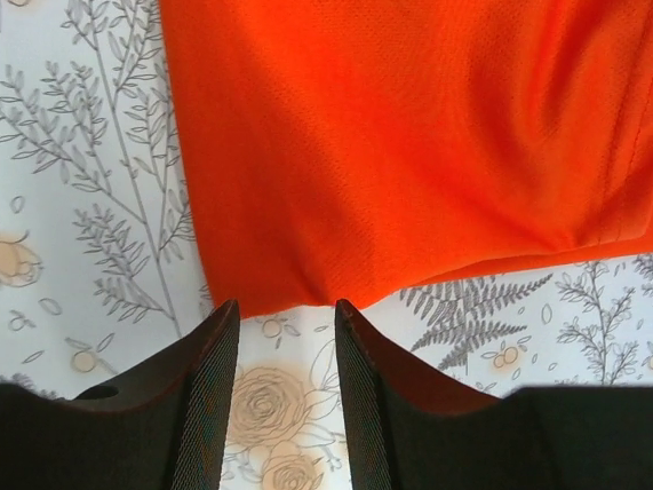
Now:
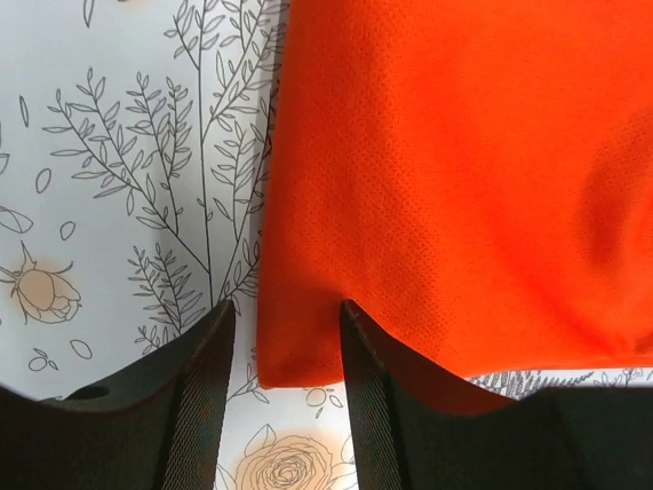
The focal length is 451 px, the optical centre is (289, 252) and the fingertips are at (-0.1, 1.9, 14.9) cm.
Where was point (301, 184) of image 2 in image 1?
[204, 131]
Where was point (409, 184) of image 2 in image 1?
[298, 110]
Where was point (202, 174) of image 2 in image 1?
[120, 138]
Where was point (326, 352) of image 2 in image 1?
[272, 284]
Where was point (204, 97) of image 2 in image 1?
[106, 73]
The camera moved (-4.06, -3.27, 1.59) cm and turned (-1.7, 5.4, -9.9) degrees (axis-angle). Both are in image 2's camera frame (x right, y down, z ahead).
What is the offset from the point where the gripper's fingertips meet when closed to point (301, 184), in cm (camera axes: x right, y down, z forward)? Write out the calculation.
Same point in image 1: (204, 131)
Lens distortion: small
With the camera's turn undone = (204, 131) rotated by (1.7, -5.4, 9.9) degrees = (182, 97)
Parallax in x = 182 - 301 = -119 px
Pixels from centre = 182 - 289 = -107 px
Depth = (focal length * move right - pixels from centre * move ahead) / parallax = (451 * (-4.06) - (-107) * 1.59) / (-119) = (-1831.06 - (-170.13)) / (-119) = -1660.93 / (-119) = 14.0 cm
Right of the camera = (x - centre x) * depth / focal length = (301 - 289) * 14.0 / 451 = 0.4 cm
Down from the camera = (y - centre y) * depth / focal length = (184 - 252) * 14.0 / 451 = -2.1 cm
From the fingertips = (right, down, depth) - fingertips = (0.4, -2.1, 14.0) - (-0.1, 1.9, 14.9) = (0.5, -4.0, -0.9) cm
Between the fingers? no
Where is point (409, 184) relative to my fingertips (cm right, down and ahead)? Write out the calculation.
Same point in image 1: (298, 110)
Lens distortion: small
With the camera's turn undone = (298, 110) rotated by (1.7, -5.4, 9.9) degrees = (281, 95)
Parallax in x = 281 - 409 = -128 px
Pixels from centre = 281 - 289 = -8 px
Depth = (focal length * move right - pixels from centre * move ahead) / parallax = (451 * (-4.06) - (-8) * 1.59) / (-128) = (-1831.06 - (-12.72)) / (-128) = -1818.34 / (-128) = 14.2 cm
Right of the camera = (x - centre x) * depth / focal length = (409 - 289) * 14.2 / 451 = 3.8 cm
Down from the camera = (y - centre y) * depth / focal length = (184 - 252) * 14.2 / 451 = -2.1 cm
From the fingertips = (right, down, depth) - fingertips = (3.8, -2.1, 14.2) - (-0.1, 1.9, 14.9) = (3.9, -4.0, -0.7) cm
Between the fingers? no
